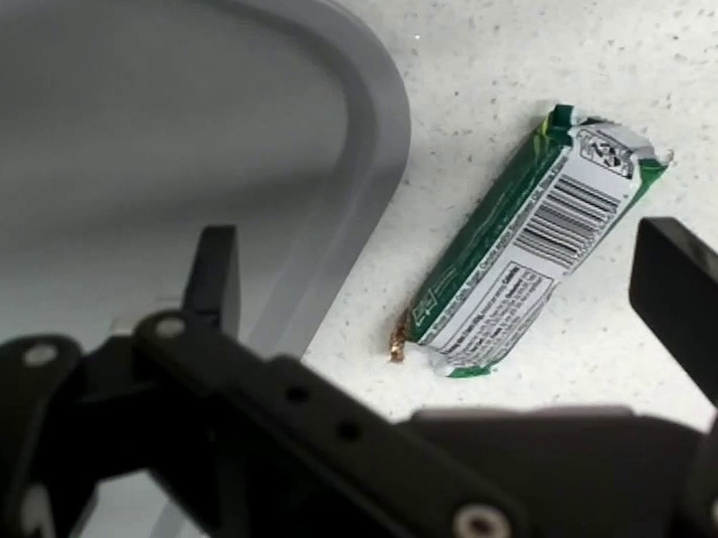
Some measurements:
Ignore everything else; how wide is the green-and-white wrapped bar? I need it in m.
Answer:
0.041 m
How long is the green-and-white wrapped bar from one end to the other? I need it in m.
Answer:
0.113 m
